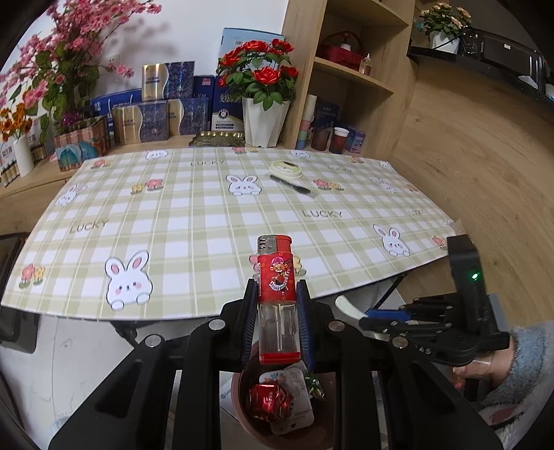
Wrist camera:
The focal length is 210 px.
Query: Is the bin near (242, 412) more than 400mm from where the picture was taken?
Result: Nope.
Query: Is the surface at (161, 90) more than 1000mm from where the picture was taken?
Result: Nope.
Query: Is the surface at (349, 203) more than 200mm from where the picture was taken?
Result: Yep.
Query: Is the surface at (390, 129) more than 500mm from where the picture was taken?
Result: Yep.
